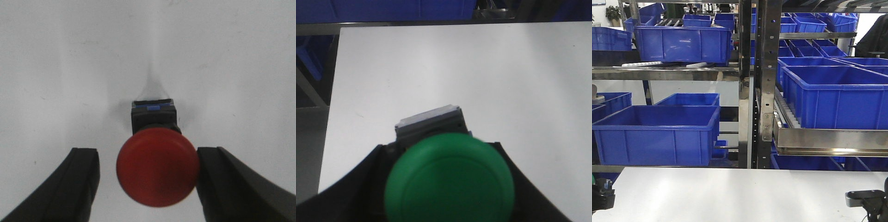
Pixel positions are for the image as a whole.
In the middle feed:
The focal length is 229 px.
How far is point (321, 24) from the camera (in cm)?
55.2
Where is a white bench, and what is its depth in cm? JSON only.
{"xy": [481, 69], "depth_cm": 44.3}
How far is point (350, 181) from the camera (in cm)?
8.4
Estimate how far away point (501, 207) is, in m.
0.076
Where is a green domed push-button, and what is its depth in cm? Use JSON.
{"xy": [449, 183], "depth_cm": 7.7}
